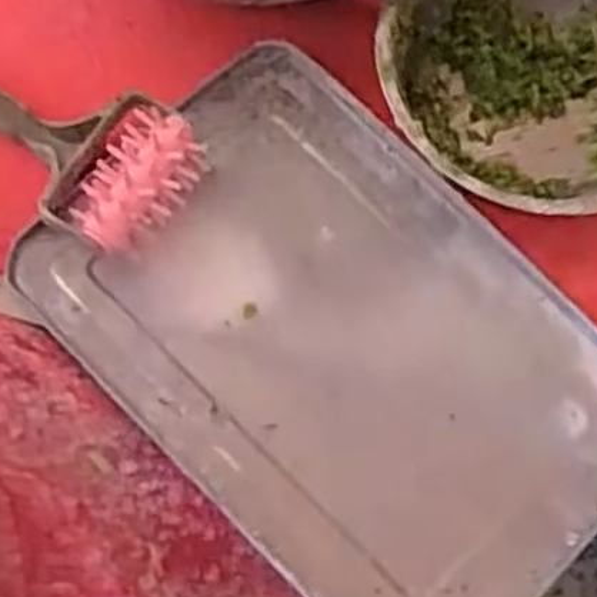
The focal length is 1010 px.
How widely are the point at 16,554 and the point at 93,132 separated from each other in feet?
0.804

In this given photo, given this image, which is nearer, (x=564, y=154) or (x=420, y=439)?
(x=420, y=439)

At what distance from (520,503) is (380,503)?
3.00 inches

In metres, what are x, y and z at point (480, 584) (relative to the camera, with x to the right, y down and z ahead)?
(0.095, 0.150, 0.533)

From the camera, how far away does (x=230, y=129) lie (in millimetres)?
631

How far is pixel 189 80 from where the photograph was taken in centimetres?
63.8

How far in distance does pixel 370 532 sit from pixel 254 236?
0.189 metres

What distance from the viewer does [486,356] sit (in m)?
0.600

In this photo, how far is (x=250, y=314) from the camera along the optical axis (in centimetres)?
59.0

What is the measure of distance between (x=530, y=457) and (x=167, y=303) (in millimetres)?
224

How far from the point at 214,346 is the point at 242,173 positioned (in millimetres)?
114

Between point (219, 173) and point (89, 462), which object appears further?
point (219, 173)

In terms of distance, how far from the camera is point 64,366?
1.836 ft

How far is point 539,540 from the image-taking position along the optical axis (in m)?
0.546

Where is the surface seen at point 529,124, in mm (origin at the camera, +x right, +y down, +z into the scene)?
(144, -108, 649)

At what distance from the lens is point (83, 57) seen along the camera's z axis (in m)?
0.650

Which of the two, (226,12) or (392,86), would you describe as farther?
(226,12)

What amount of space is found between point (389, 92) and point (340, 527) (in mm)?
246

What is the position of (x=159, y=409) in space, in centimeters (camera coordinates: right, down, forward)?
(-7.7, 6.1, 55.7)

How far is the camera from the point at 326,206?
0.624 meters

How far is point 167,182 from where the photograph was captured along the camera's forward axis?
22.58 inches
